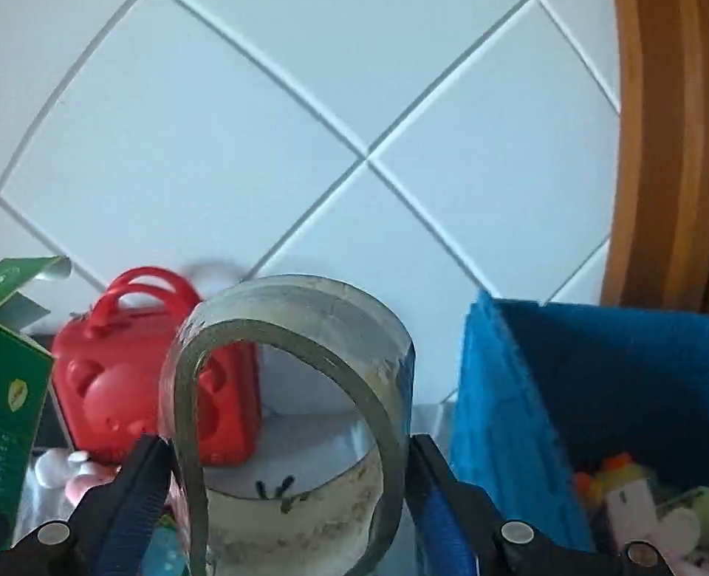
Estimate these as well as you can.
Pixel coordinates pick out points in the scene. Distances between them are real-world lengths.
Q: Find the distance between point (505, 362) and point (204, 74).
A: That's roughly 556 millimetres.
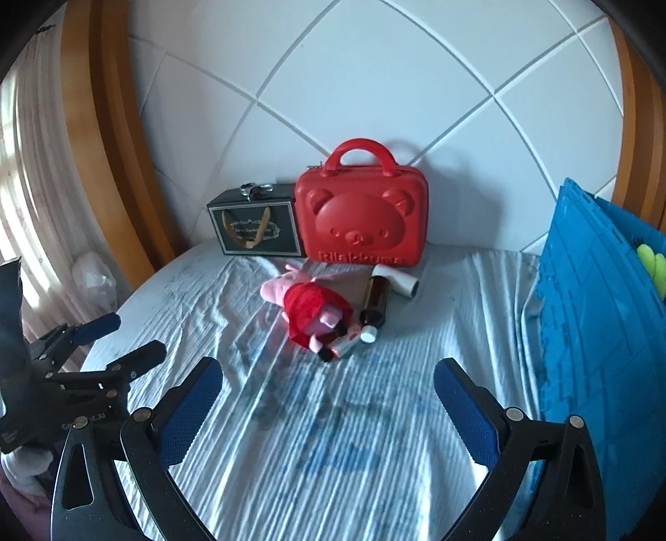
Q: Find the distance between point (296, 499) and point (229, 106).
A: That's roughly 871 millimetres.
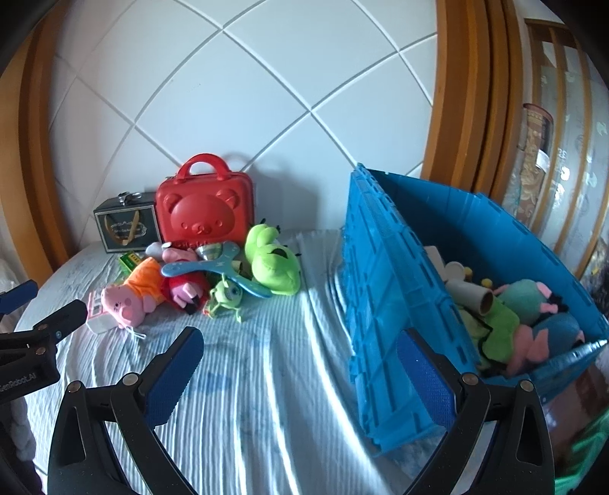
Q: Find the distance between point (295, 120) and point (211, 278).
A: That's roughly 526 millimetres.
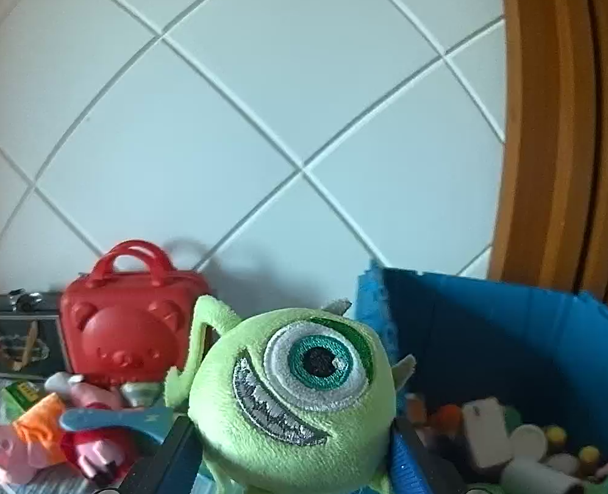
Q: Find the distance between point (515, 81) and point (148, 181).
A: That's roughly 780 millimetres.
